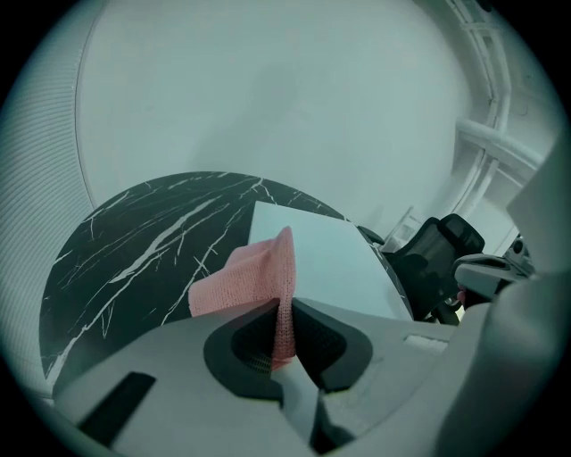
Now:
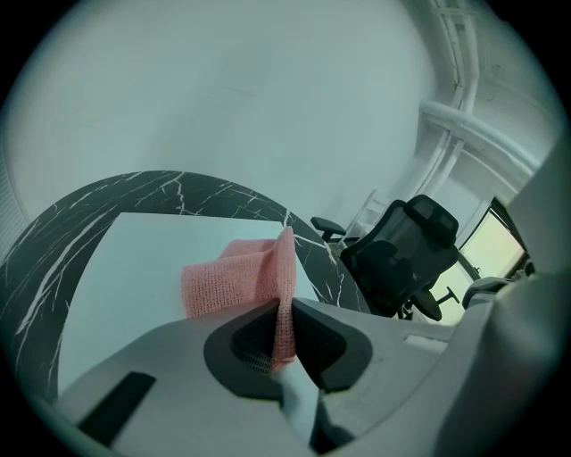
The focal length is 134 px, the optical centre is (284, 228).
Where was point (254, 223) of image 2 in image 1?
[339, 222]
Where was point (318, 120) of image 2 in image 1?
[365, 141]
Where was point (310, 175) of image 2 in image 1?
[354, 189]
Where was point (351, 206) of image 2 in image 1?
[388, 221]
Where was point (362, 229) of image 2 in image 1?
[397, 244]
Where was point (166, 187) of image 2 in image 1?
[256, 189]
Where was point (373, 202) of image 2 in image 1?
[409, 218]
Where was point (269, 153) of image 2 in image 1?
[323, 167]
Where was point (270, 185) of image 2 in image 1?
[320, 195]
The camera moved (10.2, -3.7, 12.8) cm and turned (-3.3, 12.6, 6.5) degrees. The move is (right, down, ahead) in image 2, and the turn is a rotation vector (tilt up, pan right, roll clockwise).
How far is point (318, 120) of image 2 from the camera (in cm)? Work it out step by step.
Match in image 1: (365, 141)
Lens distortion: too large to triangulate
Depth ≈ 65.7 cm
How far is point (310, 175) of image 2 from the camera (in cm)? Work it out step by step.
Match in image 1: (354, 189)
Lens distortion: too large to triangulate
Depth ≈ 89.4 cm
